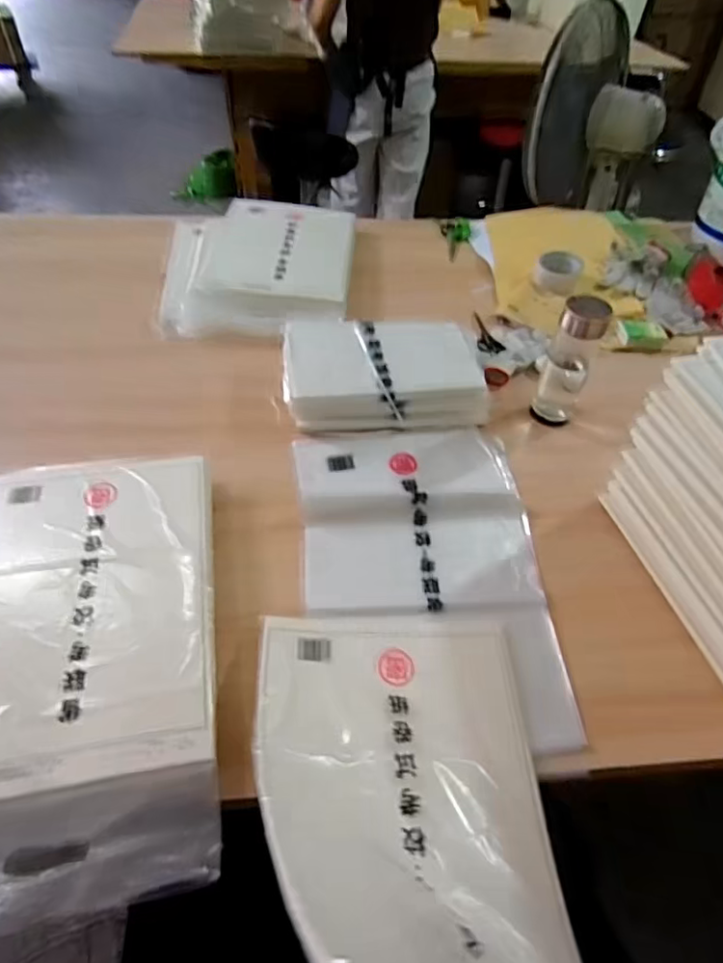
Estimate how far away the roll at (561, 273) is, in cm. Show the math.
Edge pixels: (534, 273), (582, 273)
Physical size ≈ 9.6 cm
Size in pixels = 582 - 534 = 48 px
Focal length ≈ 570 px
Depth = focal length * physical size / size in pixels = 570 * 9.6 / 48 = 114.0 cm
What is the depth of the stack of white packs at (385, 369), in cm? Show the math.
Edge pixels: (282, 378), (485, 378)
Physical size ≈ 32.0 cm
Size in pixels = 485 - 282 = 203 px
Depth = focal length * physical size / size in pixels = 570 * 32.0 / 203 = 89.9 cm
